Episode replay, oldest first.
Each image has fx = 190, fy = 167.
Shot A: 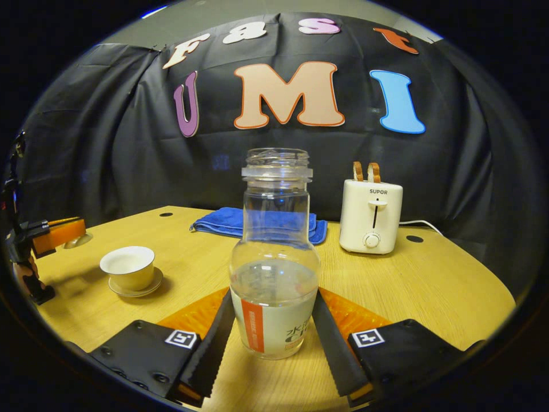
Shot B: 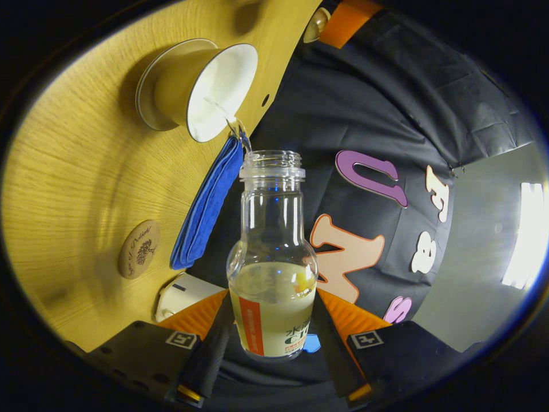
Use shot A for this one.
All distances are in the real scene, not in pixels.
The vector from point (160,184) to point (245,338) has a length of 89 cm.
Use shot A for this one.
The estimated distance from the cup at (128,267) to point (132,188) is 94 cm.
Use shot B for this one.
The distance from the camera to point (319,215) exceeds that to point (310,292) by 52 cm.
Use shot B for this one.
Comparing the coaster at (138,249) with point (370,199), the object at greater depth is point (370,199).
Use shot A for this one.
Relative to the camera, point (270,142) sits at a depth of 58 cm.
